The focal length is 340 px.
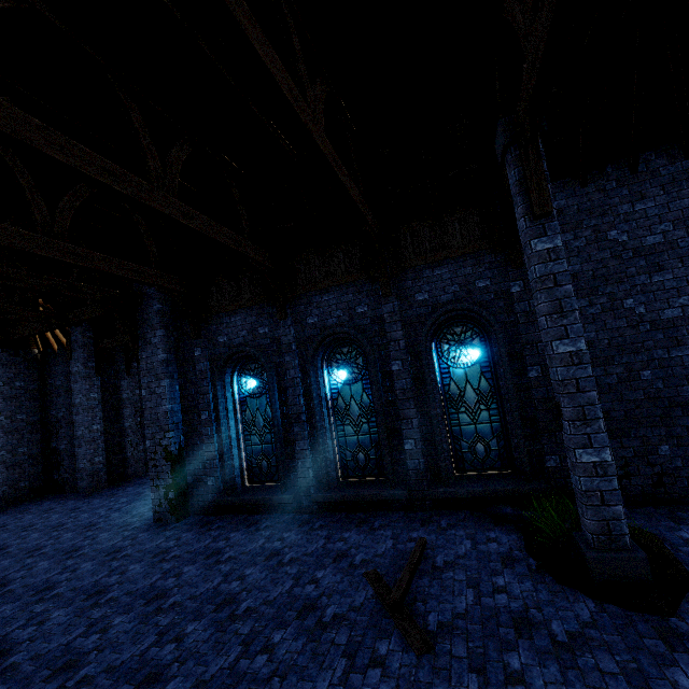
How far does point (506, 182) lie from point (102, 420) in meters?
19.4

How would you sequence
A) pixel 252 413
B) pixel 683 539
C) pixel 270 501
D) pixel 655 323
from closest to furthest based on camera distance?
pixel 683 539 < pixel 655 323 < pixel 270 501 < pixel 252 413

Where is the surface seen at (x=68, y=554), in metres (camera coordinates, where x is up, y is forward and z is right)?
(-5.36, 8.78, -7.04)

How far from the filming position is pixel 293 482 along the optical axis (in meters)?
9.41

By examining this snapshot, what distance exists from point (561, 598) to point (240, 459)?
8274mm

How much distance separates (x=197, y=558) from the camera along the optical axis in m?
7.53

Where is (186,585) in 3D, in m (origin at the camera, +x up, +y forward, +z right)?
(-4.52, 6.47, -2.96)

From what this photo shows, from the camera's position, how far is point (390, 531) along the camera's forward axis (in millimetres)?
7453

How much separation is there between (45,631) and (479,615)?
6.90m

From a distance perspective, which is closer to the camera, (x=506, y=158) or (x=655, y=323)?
(x=506, y=158)

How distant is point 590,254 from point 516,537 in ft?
19.8

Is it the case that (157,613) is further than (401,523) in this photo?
No

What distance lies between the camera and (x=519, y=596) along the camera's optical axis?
4.84 meters

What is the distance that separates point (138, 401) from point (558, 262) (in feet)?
65.9

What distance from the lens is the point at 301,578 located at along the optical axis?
6.11 metres

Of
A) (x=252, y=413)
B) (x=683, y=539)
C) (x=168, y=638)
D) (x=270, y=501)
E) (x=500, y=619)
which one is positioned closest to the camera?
(x=500, y=619)

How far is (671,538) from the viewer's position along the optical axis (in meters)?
5.68

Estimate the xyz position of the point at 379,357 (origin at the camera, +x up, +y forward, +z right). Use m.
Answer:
(-0.34, 8.82, 0.90)

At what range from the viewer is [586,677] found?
3.52 meters

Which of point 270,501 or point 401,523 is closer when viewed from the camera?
point 401,523

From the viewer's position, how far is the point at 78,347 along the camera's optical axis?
53.4ft

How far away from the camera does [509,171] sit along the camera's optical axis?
5633 mm

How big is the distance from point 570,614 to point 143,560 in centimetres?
831
